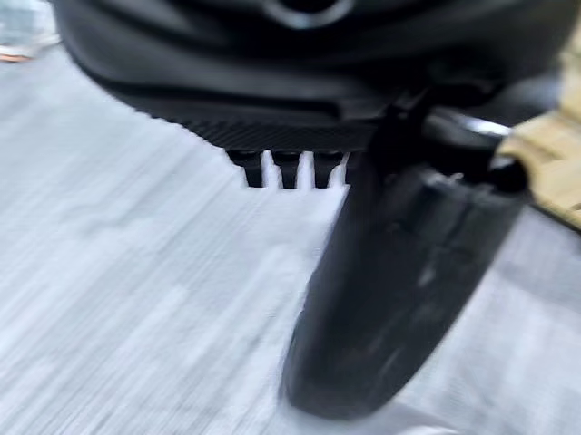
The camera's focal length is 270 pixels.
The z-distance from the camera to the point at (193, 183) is 718 mm.
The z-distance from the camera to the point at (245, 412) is 529 mm.
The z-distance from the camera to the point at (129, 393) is 536 mm.
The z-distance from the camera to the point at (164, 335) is 576 mm.
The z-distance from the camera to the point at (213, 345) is 571 mm.
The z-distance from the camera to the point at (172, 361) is 559 mm.
